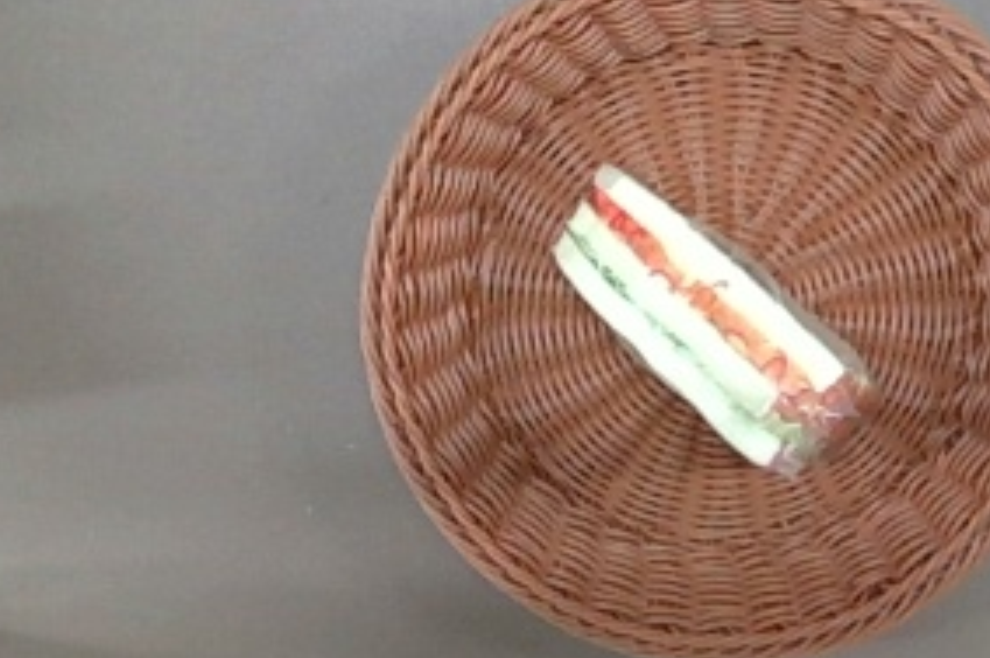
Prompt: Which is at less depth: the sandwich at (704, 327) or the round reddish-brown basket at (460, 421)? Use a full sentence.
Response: Of the round reddish-brown basket at (460, 421) and the sandwich at (704, 327), the one nearer the lens is the sandwich.

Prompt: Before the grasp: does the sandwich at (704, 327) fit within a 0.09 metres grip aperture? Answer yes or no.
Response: Yes.

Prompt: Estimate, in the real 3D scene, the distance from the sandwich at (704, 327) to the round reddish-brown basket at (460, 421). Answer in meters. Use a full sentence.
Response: The sandwich at (704, 327) and the round reddish-brown basket at (460, 421) are 0.134 metres apart.

